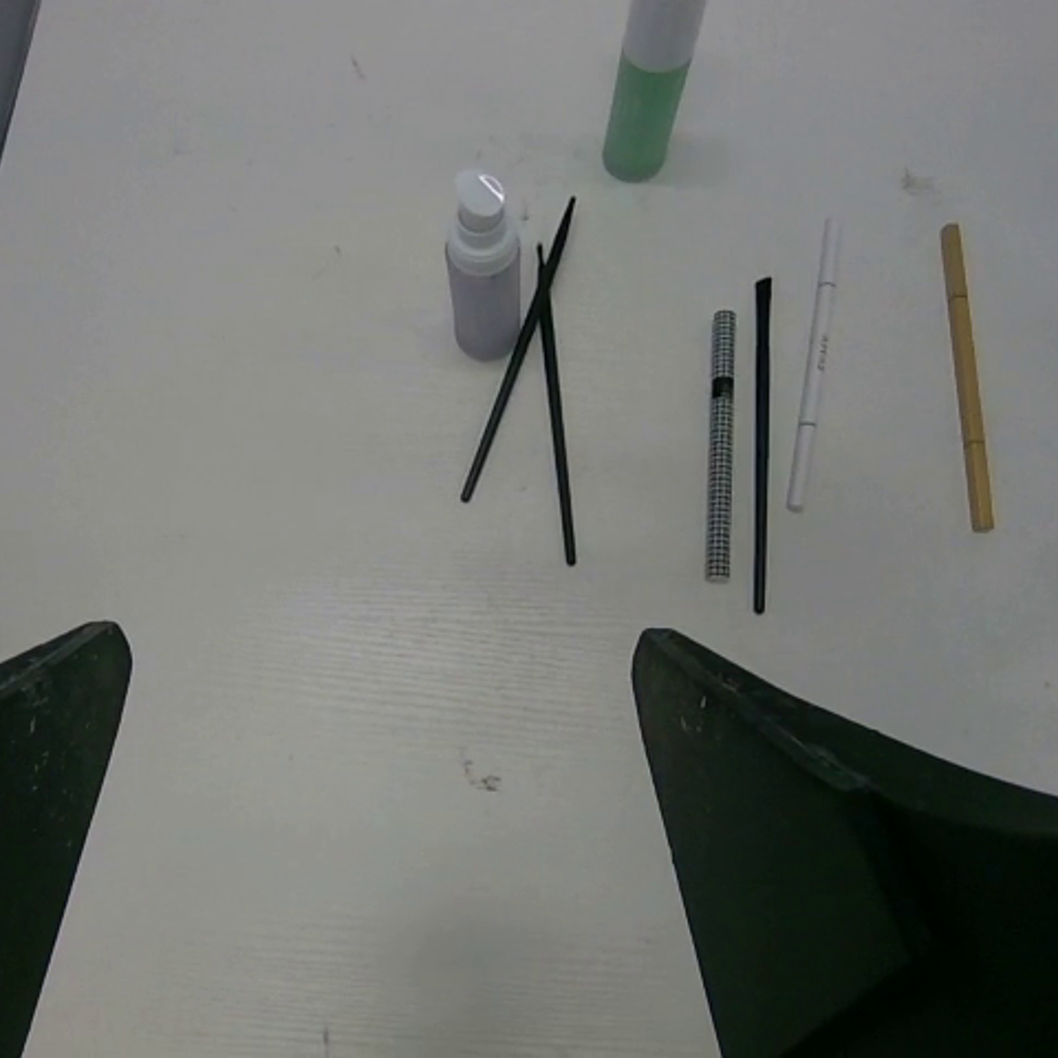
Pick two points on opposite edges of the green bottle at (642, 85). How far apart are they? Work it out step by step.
Actual size: about 2.8 cm
Opposite edges: (617, 81), (680, 93)
Size in the image = sqrt((680 - 617)^2 + (93 - 81)^2) = 64 px
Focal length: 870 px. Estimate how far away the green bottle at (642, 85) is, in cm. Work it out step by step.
Distance from the camera = focal length * actual size / size in the image = 870 * 2.8 / 64 = 38.1 cm
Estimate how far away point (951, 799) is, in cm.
7.2
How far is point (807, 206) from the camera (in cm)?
41.8
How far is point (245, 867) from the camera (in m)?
0.355
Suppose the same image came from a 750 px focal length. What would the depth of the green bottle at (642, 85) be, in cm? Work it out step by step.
Distance from the camera = focal length * actual size / size in the image = 750 * 2.8 / 64 = 32.8 cm
